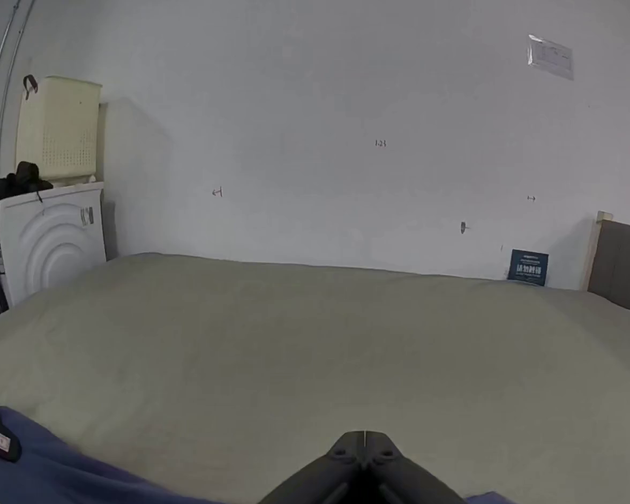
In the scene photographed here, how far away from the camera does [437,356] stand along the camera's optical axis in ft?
1.590

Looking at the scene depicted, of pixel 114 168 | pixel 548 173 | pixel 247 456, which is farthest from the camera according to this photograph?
pixel 114 168

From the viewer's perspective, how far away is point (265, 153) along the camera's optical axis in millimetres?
1164

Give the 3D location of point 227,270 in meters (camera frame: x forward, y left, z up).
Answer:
(1.051, 0.306, -0.059)

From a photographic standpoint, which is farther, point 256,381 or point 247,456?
point 256,381

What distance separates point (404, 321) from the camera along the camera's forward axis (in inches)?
25.31

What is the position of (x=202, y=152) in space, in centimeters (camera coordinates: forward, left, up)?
(121.7, 48.1, 42.3)

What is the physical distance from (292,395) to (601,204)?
4.596 feet

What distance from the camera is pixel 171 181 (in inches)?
49.97

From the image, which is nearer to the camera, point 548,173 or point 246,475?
point 246,475

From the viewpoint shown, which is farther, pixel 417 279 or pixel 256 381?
pixel 417 279

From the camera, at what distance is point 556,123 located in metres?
0.897

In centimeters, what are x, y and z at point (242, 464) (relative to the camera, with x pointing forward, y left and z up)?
(27.3, 8.9, -22.5)

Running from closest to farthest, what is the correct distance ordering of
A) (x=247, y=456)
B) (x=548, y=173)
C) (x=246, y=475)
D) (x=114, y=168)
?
(x=246, y=475)
(x=247, y=456)
(x=548, y=173)
(x=114, y=168)

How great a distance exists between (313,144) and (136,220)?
2.991ft

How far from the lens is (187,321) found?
62.6 cm

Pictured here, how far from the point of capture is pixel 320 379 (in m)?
0.432

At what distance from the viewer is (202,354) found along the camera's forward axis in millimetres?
497

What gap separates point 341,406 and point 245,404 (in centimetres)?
13.3

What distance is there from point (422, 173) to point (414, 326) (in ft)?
2.186

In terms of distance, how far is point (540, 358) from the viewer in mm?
450

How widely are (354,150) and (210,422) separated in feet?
3.275

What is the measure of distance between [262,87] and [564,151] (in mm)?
1225
